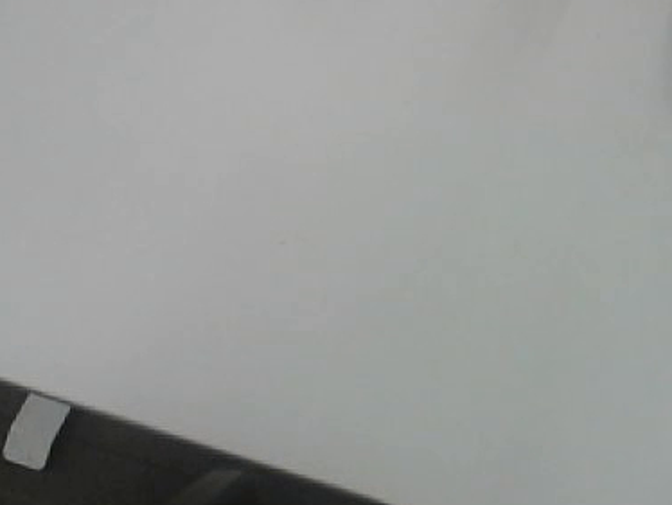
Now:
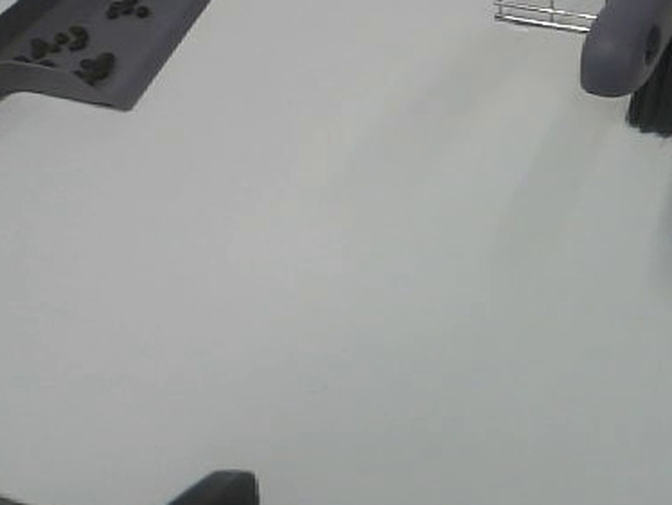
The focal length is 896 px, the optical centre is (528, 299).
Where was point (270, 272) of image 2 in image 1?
[225, 96]
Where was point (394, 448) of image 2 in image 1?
[379, 304]
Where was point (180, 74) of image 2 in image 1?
out of view
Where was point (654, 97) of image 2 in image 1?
out of view
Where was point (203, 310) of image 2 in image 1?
[155, 145]
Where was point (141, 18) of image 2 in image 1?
out of view
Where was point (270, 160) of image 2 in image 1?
out of view
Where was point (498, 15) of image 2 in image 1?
out of view
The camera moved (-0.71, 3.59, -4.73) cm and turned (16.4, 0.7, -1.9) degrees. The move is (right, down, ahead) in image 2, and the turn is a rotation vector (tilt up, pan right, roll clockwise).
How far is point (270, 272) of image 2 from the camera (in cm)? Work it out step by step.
Match in image 1: (225, 96)
Lens distortion: small
Without the rotation = (225, 96) rotated by (-16.4, -0.7, 1.9) degrees = (223, 346)
Parallax in y = 346 − 272 = 74 px
Pixels from centre = 346 − 299 = 47 px
Depth = (focal length × move down − pixels from centre × move ahead) ÷ parallax = (896 × 3.59 − 47 × (-4.73)) ÷ 74 = (3216.64 − (-222.31)) ÷ 74 = 3438.95 ÷ 74 = 46.5 cm
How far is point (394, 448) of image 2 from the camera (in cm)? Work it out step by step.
Match in image 1: (379, 304)
Lens distortion: small
Without the rotation = (379, 304) rotated by (-16.4, -0.7, 1.9) degrees = (356, 563)
Parallax in y = 563 − 448 = 115 px
Pixels from centre = 563 − 299 = 264 px
Depth = (focal length × move down − pixels from centre × move ahead) ÷ parallax = (896 × 3.59 − 264 × (-4.73)) ÷ 115 = (3216.64 − (-1248.72)) ÷ 115 = 4465.36 ÷ 115 = 38.8 cm
